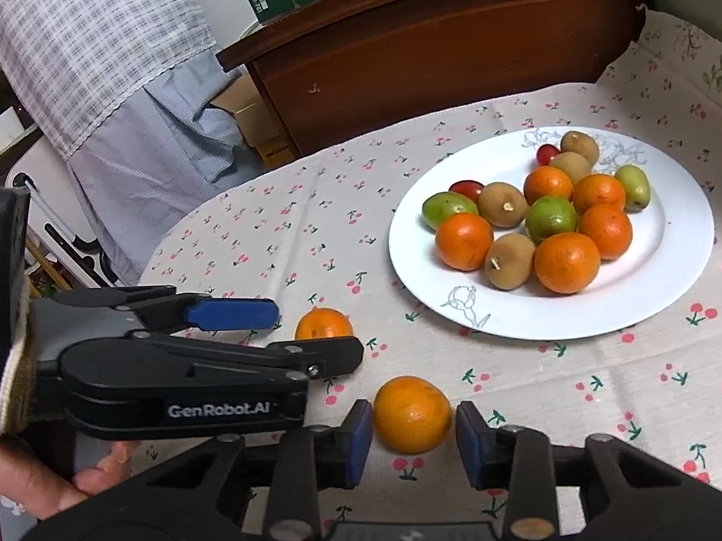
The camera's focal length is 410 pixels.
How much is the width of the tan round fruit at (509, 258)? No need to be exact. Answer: That'd be about 1 inch.
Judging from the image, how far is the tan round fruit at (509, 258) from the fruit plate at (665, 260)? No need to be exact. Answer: Looks like 3 inches.
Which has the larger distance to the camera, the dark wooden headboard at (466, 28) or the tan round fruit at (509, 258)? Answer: I'd go with the dark wooden headboard.
